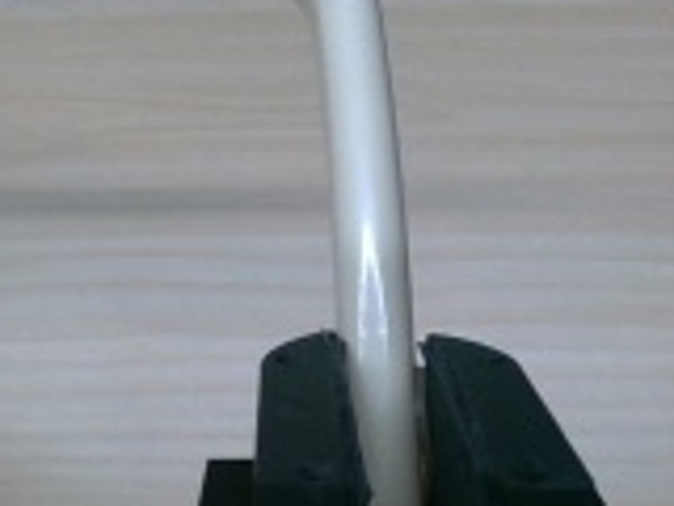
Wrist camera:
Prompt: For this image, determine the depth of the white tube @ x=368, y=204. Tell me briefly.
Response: 10.9 cm or so.

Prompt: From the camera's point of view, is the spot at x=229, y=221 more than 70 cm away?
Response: No

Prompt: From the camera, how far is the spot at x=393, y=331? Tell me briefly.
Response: Maybe 10.0 cm.

